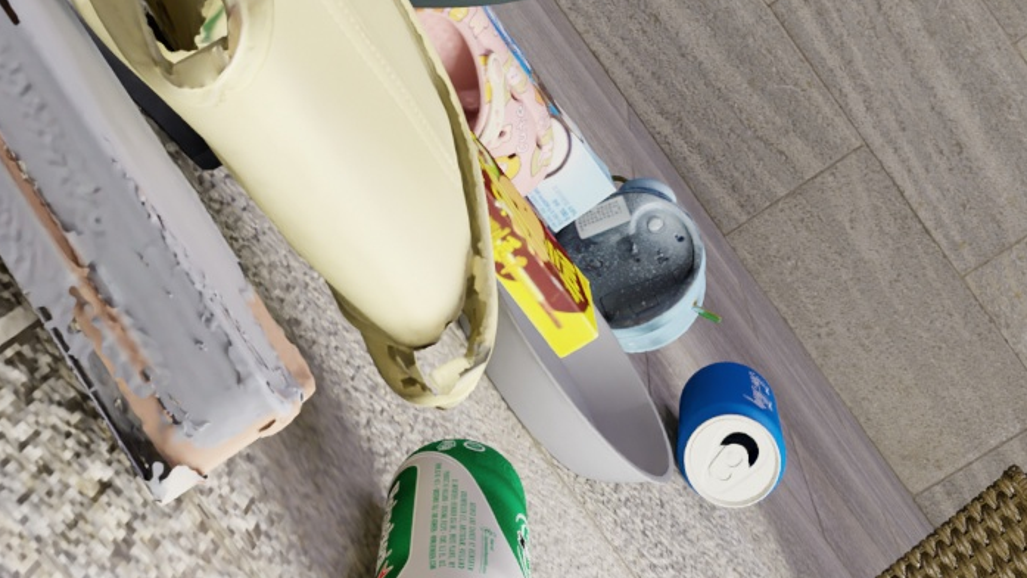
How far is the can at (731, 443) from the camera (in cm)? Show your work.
Opposite edges: (731, 361), (731, 507)
Physical size ≈ 11.3 cm
Apparent size = 507 - 361 = 146 px
Focal length ≈ 1350 px
Distance from the camera = focal length · physical size / apparent size = 1350 · 11.3 / 146 = 104.5 cm
